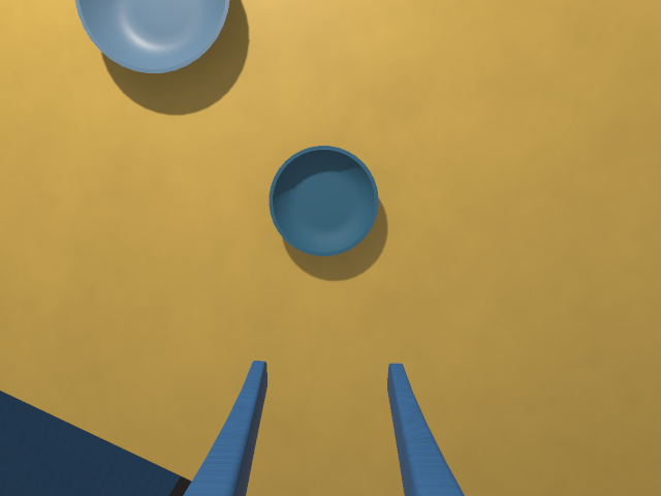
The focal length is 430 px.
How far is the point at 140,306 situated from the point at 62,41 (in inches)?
8.68

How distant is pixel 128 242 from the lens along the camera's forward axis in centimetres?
35.5

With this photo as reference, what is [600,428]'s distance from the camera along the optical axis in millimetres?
354

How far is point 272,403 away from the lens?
36.5 cm

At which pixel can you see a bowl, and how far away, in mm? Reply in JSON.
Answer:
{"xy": [323, 200], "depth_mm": 339}

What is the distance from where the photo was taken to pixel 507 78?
1.070 feet

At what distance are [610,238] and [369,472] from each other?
27.7 centimetres

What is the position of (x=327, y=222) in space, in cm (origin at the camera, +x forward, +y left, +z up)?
(34.1, 0.2, 2.0)

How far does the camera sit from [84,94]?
343 mm

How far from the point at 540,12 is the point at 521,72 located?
0.146 ft

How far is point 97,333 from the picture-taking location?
366 mm

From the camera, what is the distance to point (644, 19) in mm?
317

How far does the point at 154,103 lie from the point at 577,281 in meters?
0.367

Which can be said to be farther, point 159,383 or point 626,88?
point 159,383

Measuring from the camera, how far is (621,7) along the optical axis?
317 millimetres

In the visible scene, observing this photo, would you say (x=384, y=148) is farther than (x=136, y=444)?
No

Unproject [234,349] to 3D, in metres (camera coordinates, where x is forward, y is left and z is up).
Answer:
(0.361, 0.081, -0.086)

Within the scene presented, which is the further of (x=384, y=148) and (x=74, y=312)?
(x=74, y=312)
